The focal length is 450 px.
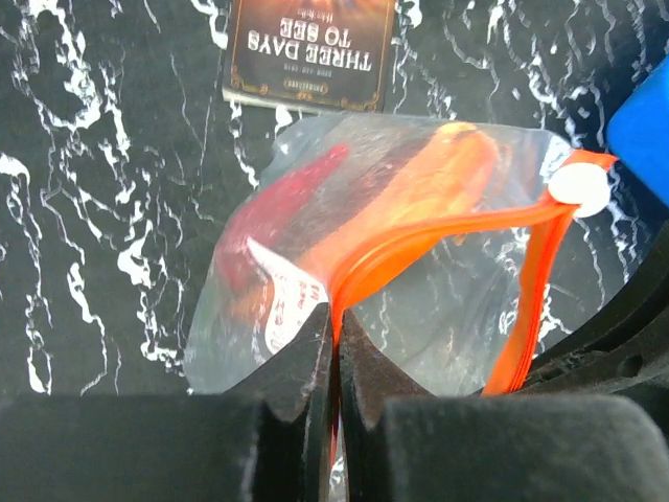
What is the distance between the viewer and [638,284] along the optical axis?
0.161 m

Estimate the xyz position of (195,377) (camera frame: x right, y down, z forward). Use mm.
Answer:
(-122, 111, 399)

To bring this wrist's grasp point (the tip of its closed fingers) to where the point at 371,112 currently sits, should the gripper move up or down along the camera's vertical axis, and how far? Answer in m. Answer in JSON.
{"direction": "up", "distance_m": 0.146}

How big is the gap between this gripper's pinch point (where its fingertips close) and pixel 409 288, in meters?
0.273

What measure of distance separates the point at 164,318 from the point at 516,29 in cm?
42.3

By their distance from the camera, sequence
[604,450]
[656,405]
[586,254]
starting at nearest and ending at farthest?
[604,450]
[656,405]
[586,254]

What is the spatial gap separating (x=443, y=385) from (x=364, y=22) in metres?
0.339

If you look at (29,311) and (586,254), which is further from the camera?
(586,254)

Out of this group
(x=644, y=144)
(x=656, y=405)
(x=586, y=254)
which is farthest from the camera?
(x=586, y=254)

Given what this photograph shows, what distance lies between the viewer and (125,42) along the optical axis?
0.408m

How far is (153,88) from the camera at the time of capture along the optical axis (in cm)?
40.7

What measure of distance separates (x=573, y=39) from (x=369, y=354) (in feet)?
1.507

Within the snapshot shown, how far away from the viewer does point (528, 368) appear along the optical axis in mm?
179

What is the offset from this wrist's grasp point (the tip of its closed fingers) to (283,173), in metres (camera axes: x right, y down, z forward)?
(-0.046, -0.090, 0.261)

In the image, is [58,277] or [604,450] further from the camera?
[58,277]

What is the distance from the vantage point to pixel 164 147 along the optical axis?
1.331 feet

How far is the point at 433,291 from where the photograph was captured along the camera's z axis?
0.414m

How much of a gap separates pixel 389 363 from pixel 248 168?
34.4 centimetres

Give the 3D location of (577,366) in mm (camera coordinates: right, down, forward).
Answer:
(90, 43, 164)

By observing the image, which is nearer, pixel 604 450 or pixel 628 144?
pixel 604 450

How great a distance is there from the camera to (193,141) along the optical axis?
40.7cm

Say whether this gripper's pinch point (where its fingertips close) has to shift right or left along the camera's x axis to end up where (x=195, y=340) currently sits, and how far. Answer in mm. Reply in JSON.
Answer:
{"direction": "left", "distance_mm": 123}

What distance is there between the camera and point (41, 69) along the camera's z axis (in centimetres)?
40.3

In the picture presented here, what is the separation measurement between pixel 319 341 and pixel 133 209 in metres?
0.348

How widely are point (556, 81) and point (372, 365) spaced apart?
0.435 m

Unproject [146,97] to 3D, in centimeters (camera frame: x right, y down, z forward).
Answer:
(-16.8, -13.7, 40.7)

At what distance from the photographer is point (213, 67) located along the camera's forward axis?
41.0 centimetres
